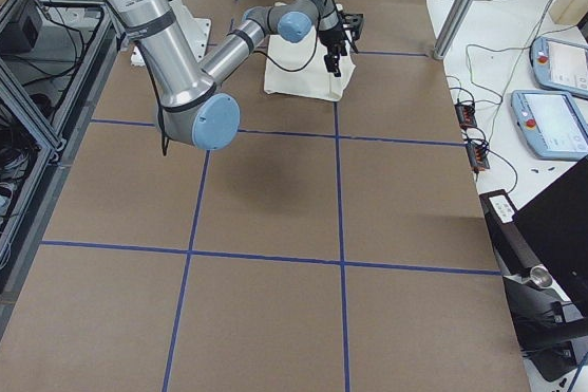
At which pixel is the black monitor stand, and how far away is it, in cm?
(549, 250), 93.1 cm
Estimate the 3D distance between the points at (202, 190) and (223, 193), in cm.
6.3
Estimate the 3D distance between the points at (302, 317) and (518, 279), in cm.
62.4
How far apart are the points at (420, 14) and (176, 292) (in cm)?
140.0
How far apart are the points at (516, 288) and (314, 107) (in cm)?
76.4
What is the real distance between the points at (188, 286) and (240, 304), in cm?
13.8
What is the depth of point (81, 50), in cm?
246.9
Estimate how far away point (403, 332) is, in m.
0.914
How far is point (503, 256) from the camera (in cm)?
110.9
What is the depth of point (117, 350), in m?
0.893
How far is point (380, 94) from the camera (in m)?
1.342
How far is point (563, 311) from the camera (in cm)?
98.3
